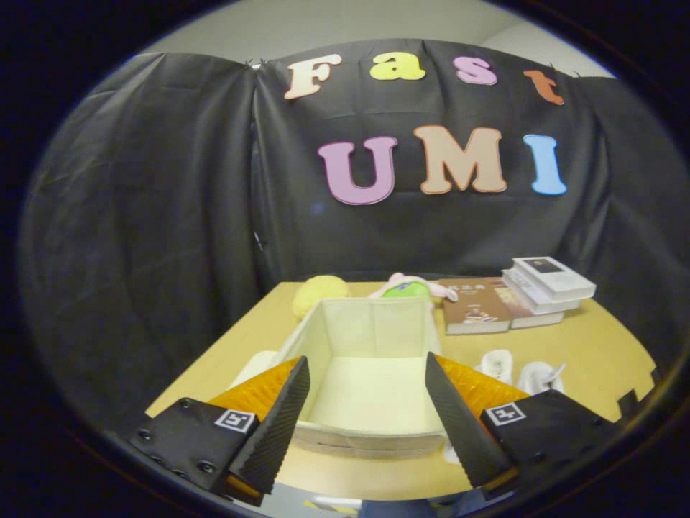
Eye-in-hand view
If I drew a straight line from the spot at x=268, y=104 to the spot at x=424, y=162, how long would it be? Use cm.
73.2
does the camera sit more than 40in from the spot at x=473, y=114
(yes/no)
No
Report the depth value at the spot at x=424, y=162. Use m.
0.734
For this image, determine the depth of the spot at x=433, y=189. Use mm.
763
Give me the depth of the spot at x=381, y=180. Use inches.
31.6
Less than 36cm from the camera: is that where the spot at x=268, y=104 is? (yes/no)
No
